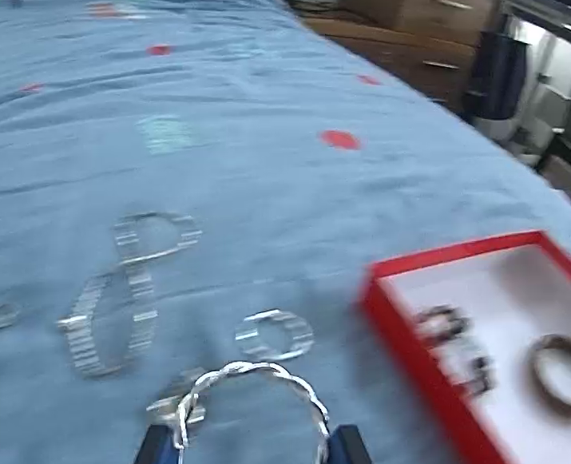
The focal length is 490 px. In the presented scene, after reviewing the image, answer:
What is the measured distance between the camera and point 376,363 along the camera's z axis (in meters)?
0.298

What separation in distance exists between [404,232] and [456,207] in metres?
0.092

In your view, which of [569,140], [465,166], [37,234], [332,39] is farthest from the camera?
[332,39]

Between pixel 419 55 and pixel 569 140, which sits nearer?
pixel 569 140

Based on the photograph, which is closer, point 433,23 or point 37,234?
point 37,234

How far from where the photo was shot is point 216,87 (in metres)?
0.655

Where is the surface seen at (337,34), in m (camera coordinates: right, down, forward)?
(0.186, -0.697, 1.620)

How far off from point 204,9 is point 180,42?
15.14 inches

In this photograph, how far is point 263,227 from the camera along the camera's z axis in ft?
1.304

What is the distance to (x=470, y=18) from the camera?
1768 millimetres

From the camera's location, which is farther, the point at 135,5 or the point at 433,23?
the point at 433,23

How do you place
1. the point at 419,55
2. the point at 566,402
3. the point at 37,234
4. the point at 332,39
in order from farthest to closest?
the point at 419,55 → the point at 332,39 → the point at 37,234 → the point at 566,402

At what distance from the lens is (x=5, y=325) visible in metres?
0.268

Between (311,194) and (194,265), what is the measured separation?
153 millimetres

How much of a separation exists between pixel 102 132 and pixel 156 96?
128mm

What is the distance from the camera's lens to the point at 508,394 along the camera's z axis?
0.302 m

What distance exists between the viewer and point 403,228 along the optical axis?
1.434 ft

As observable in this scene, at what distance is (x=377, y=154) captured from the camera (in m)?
0.553

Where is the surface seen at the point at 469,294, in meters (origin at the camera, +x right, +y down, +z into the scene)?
(0.150, 0.047, 0.379)

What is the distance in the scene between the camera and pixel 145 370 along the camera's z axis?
0.870 feet

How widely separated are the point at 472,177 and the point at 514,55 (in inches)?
54.77

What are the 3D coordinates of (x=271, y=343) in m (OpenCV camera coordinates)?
(-0.008, 0.069, 0.298)

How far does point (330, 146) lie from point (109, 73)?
0.344 m
